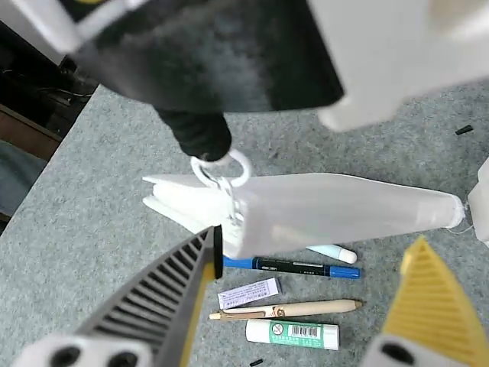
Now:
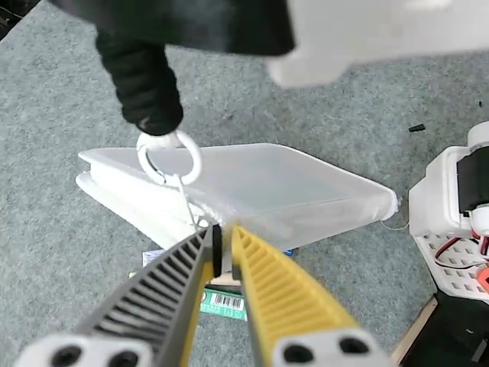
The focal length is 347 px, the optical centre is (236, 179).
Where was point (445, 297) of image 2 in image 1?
out of view
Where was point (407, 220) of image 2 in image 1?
[474, 224]
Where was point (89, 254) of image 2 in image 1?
hidden
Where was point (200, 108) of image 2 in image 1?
[247, 152]
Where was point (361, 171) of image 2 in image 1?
[414, 183]
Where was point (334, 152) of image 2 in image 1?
[382, 169]
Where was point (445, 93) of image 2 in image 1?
[485, 91]
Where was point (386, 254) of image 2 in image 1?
[459, 263]
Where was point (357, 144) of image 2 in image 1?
[404, 157]
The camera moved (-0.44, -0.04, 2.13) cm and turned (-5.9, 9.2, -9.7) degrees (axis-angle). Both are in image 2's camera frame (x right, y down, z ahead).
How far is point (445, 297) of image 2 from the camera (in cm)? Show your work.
In image 1: out of view, so can't triangulate
Depth ≈ 28.1 cm
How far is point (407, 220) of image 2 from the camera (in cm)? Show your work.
In image 1: (474, 224)
Lens distortion: small
Without the rotation = (474, 224) rotated by (5.9, -9.2, 9.7) degrees = (391, 217)
Disparity in x = 391 - 407 = -16 px
Pixels from centre = 391 - 236 = 155 px
Depth = (focal length × move right - pixels from centre × move ahead) / disparity = (347 × (-0.44) - 155 × 2.13) / (-16) = (-152.68 - 330.15) / (-16) = -482.83 / (-16) = 30.2 cm
